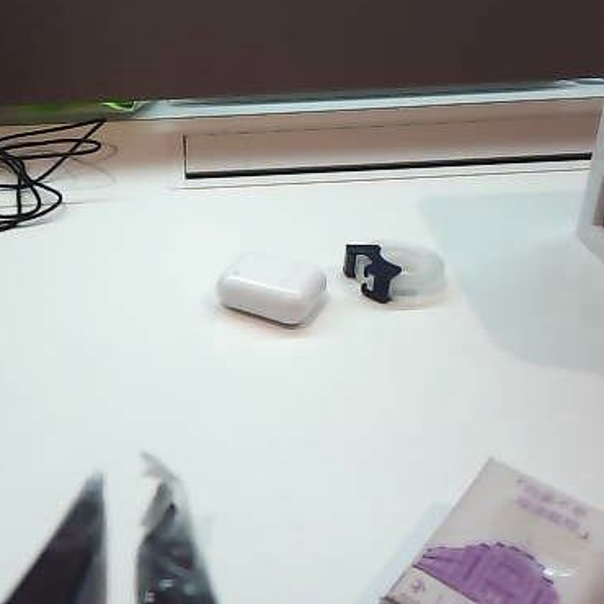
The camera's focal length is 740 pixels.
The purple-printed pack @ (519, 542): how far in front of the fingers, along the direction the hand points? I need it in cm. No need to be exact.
9
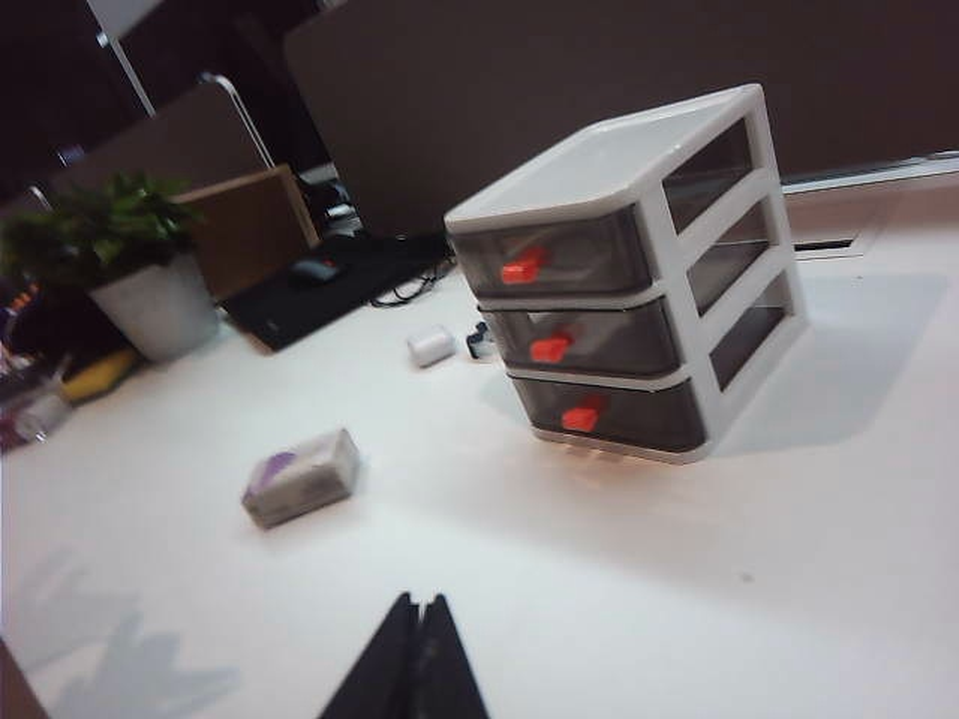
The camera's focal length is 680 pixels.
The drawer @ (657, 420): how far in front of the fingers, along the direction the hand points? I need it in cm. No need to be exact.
24
